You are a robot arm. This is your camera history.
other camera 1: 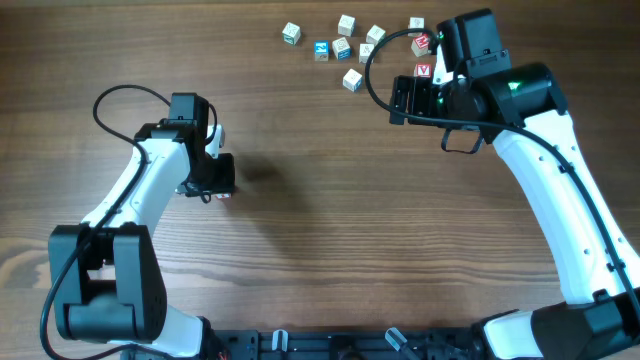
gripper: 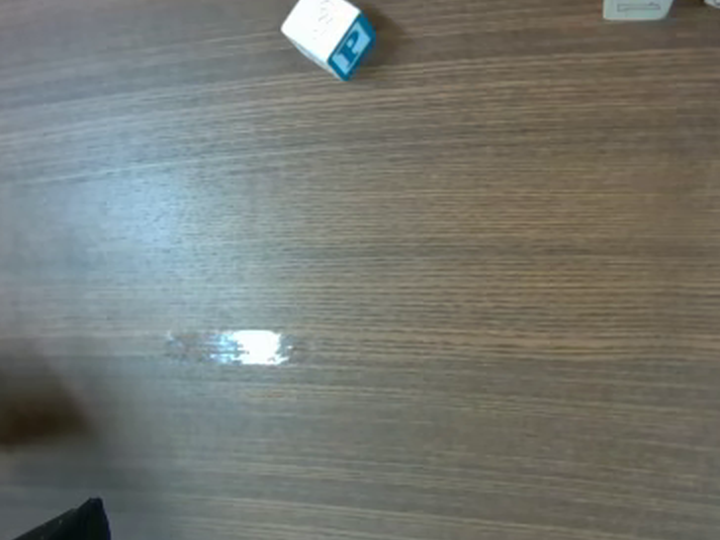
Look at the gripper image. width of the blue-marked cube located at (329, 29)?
0.04 m.
